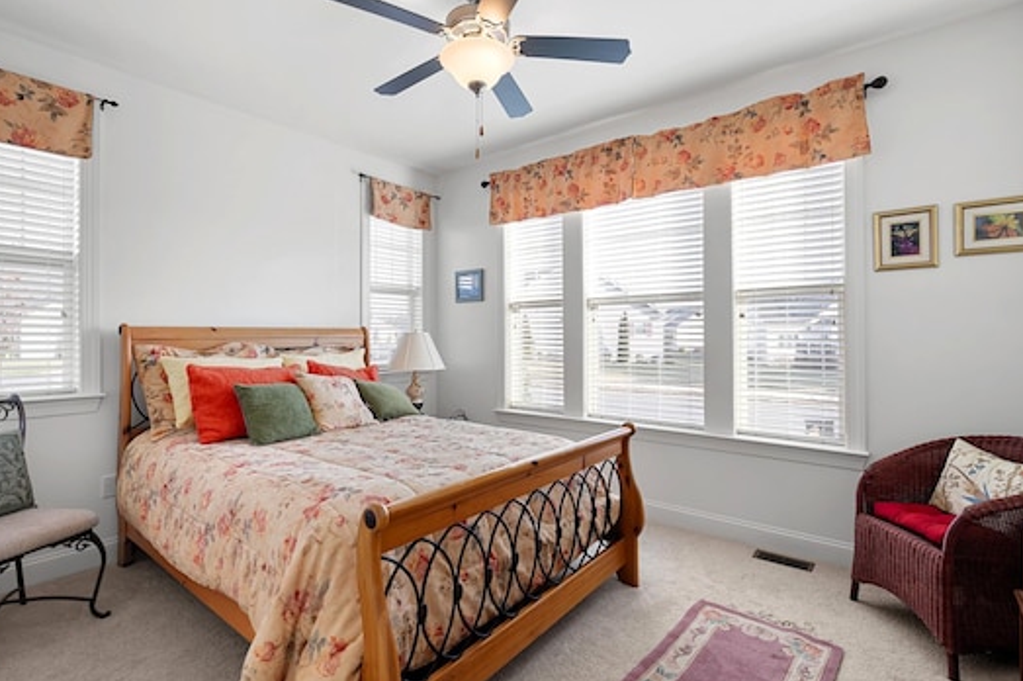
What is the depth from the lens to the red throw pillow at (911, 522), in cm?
214.6
